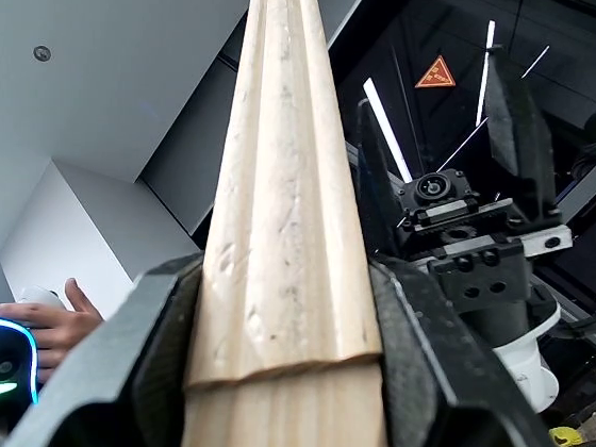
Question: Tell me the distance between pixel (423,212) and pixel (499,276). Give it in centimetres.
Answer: About 4.5 centimetres.

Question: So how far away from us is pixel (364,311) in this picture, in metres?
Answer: About 0.075 metres from the camera.

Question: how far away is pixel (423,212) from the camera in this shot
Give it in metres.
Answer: Roughly 0.168 metres from the viewpoint.

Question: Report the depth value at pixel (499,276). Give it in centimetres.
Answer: The depth is 13.9 centimetres.

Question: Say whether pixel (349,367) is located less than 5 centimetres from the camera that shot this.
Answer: Nope

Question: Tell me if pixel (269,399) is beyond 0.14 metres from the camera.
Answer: Nope

